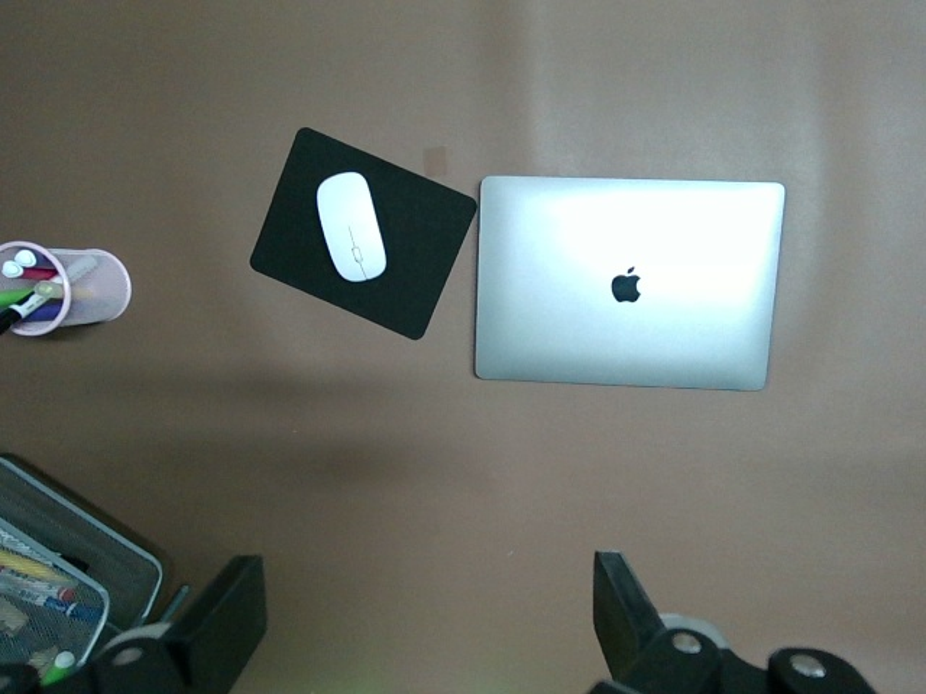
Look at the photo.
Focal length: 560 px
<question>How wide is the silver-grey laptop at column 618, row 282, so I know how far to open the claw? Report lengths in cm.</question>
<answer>20.8 centimetres</answer>
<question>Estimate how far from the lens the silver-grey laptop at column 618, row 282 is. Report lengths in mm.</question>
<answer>575 millimetres</answer>
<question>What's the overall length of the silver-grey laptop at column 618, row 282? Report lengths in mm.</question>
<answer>300 millimetres</answer>
